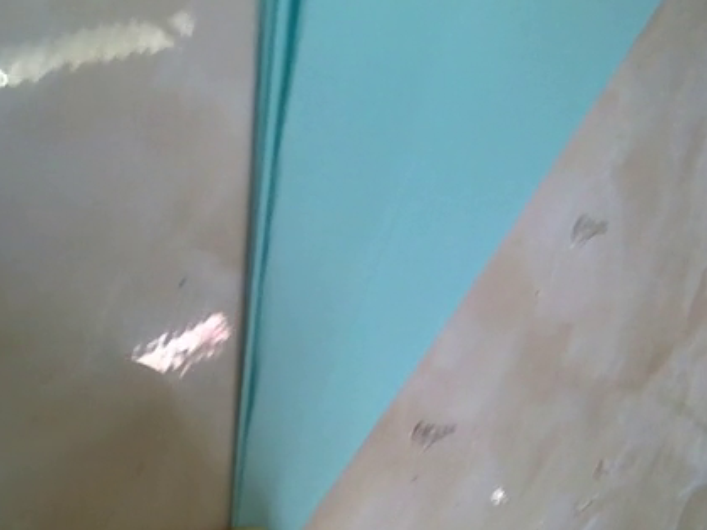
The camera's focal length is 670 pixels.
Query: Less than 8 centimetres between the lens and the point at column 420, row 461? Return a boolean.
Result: false
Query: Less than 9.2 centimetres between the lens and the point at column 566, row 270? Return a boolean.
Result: false
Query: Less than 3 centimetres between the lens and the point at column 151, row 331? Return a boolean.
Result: false
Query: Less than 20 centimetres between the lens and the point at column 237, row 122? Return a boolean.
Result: true
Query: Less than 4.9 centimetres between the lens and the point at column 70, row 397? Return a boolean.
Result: false
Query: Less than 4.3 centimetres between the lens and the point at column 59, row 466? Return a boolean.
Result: false
